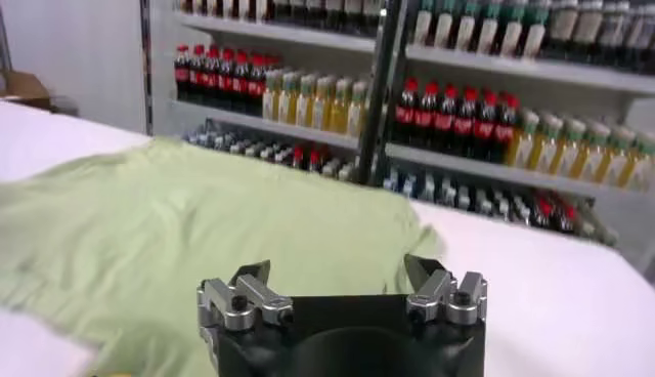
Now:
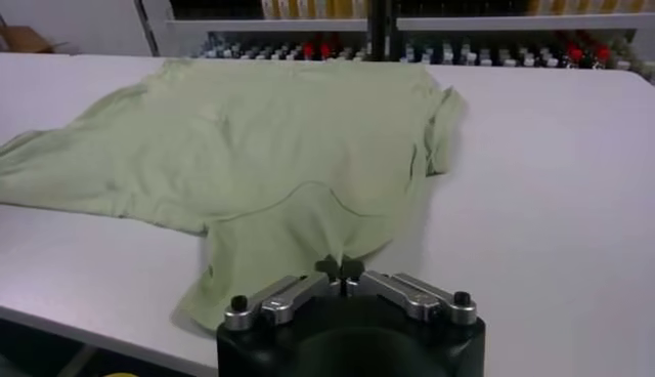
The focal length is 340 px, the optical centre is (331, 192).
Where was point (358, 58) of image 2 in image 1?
[344, 173]
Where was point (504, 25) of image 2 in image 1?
[481, 169]
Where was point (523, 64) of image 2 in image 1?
[498, 210]
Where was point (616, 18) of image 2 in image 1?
[579, 185]
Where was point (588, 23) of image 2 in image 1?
[556, 184]
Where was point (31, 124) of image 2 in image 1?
out of view
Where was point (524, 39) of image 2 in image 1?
[499, 185]
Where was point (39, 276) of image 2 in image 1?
out of view
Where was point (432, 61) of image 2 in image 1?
[413, 188]
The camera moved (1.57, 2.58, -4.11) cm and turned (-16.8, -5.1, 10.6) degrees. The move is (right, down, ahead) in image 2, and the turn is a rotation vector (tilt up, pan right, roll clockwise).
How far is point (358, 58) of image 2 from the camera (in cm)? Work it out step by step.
Same point in image 1: (344, 173)
Lens distortion: small
Without the rotation = (344, 173) rotated by (16.8, 5.1, -10.6) degrees = (363, 63)
Shift in x = 363 - 358 = 5 px, too small to triangulate
Depth by eye: about 138.5 cm
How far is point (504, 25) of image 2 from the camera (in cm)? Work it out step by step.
Same point in image 1: (481, 169)
Lens distortion: small
Without the rotation = (481, 169) rotated by (16.8, 5.1, -10.6) degrees = (515, 26)
Shift in x = 515 - 504 = 11 px
Pixels from centre = 515 - 331 = 184 px
Depth = (focal length * move right - pixels from centre * move ahead) / shift = (340 * 1.57 - 184 * (-4.11)) / 11 = (533.8 - (-756.24)) / 11 = 1290.04 / 11 = 117.3 cm
